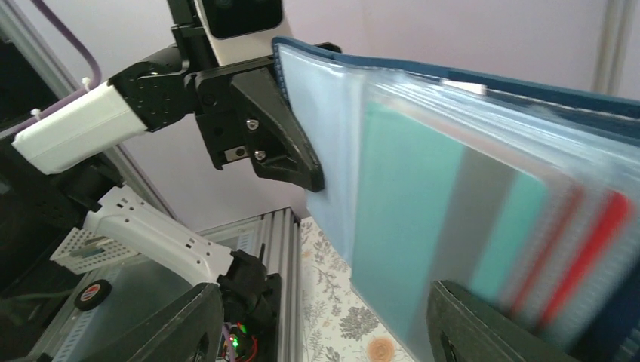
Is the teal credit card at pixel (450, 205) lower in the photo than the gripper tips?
no

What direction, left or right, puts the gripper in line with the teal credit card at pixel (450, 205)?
right

